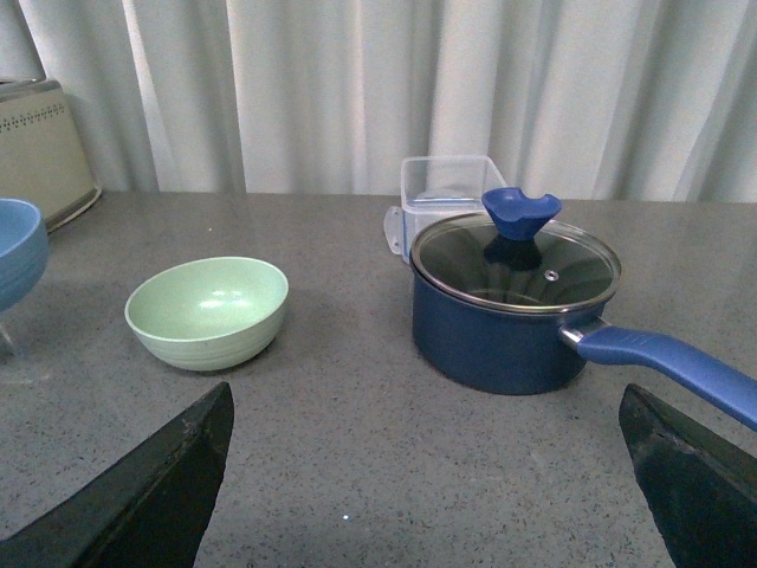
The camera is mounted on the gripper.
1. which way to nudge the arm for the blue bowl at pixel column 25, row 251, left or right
left
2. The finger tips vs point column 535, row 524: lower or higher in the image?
higher
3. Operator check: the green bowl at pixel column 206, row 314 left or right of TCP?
left
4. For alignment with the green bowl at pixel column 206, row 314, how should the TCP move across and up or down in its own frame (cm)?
17.4 cm left, then 17.5 cm down
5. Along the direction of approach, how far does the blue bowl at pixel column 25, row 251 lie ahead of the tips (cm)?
24.1 cm
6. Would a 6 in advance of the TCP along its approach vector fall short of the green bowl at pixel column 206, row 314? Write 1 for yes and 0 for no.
1
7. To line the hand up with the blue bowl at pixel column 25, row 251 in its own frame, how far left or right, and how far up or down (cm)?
27.5 cm left, then 8.1 cm down
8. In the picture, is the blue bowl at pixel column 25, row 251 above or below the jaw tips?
above
